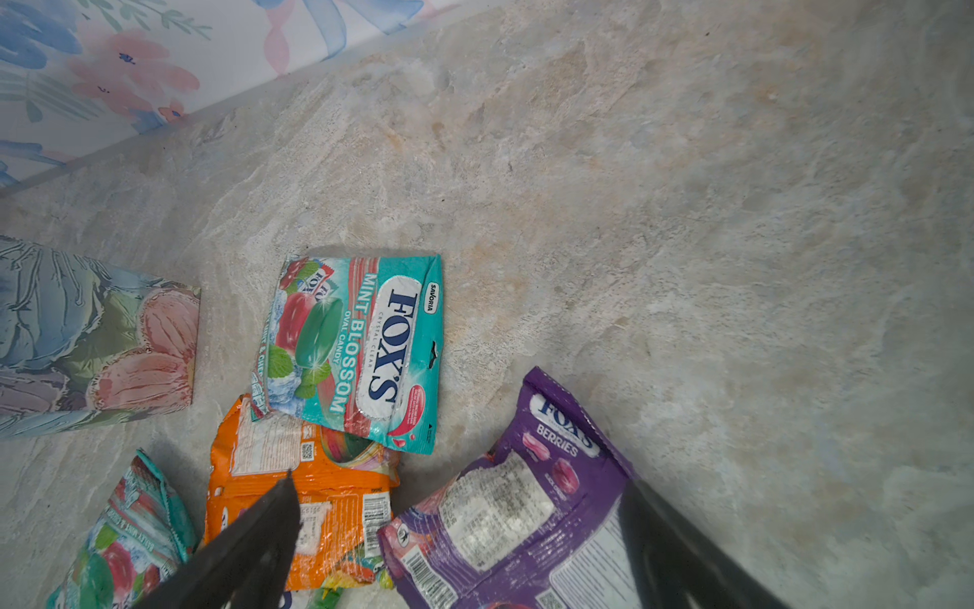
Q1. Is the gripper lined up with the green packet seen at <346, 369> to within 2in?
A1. No

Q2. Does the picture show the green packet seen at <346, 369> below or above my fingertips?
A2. Above

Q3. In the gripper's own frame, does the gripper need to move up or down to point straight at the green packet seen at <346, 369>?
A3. Down

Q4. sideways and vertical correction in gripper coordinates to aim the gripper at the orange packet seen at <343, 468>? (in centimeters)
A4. 7.7cm to the left, 10.8cm down

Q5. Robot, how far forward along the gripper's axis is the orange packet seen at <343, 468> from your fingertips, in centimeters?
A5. 9.9cm

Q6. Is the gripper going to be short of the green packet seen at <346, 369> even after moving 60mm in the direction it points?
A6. Yes

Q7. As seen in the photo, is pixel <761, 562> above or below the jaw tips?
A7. Below

